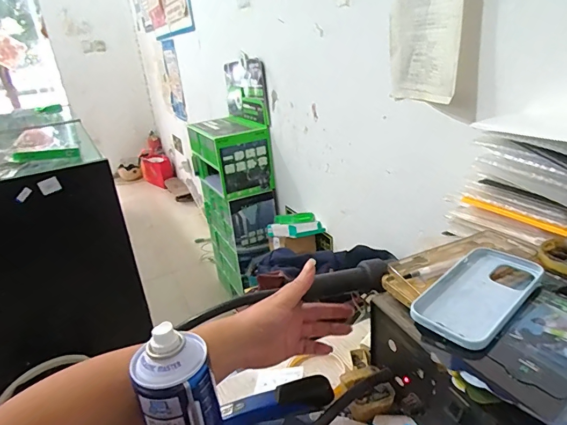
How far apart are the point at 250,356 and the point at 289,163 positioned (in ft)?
3.760

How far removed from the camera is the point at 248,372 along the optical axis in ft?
1.872

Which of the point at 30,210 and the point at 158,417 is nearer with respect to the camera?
the point at 158,417

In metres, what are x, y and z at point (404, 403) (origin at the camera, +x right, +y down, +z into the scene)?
(0.138, 0.219, 0.455)

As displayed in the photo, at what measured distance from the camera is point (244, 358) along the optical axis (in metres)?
0.446

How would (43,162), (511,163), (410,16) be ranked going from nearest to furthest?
(511,163) → (410,16) → (43,162)

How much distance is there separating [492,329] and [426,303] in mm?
66

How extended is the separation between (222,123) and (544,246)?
1.605m

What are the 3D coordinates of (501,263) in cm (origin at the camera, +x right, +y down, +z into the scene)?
(25.2, 5.9, 45.9)

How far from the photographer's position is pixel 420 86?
84.1cm

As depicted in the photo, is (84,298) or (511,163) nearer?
(511,163)

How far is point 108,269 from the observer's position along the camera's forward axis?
1488mm

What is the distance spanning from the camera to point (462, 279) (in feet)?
1.441

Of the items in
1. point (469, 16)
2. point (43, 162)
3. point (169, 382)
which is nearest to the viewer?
point (169, 382)

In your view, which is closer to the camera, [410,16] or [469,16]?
[469,16]

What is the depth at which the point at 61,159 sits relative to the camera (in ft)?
4.297

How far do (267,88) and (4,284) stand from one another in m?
1.122

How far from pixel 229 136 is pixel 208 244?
123.4cm

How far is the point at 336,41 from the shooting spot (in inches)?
42.91

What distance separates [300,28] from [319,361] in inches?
40.90

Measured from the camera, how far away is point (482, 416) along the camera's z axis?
1.152ft

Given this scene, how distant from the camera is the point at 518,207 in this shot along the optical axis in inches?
23.47

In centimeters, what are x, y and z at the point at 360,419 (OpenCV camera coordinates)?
(9.2, 24.8, 47.6)
